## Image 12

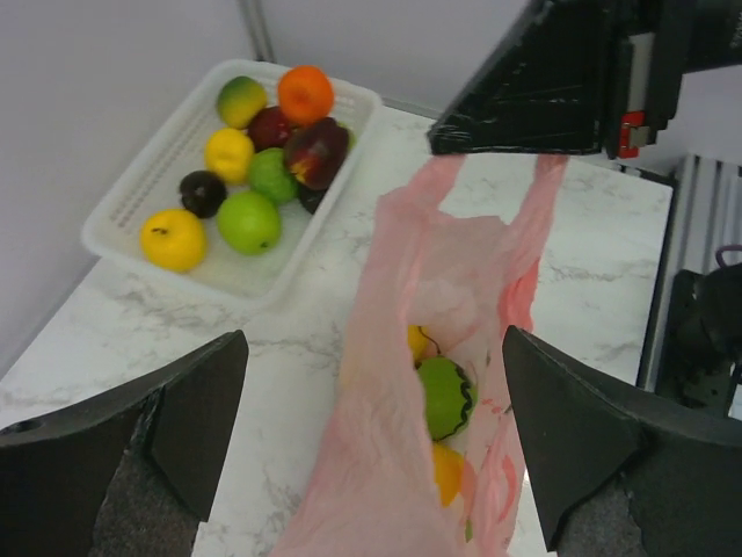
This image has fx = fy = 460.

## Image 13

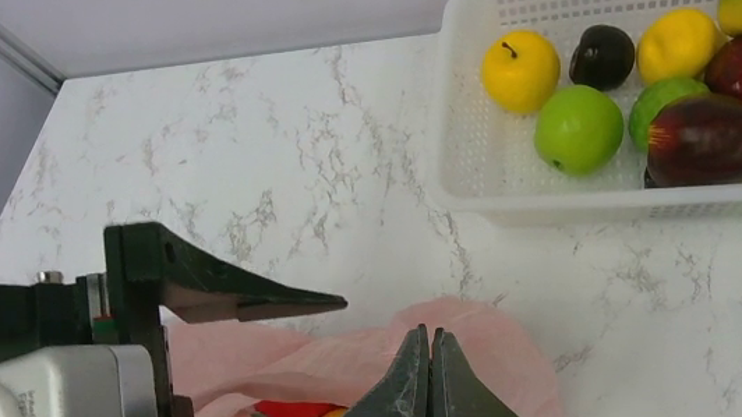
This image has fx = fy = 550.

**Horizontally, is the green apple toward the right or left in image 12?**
Left.

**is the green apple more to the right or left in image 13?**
Right.

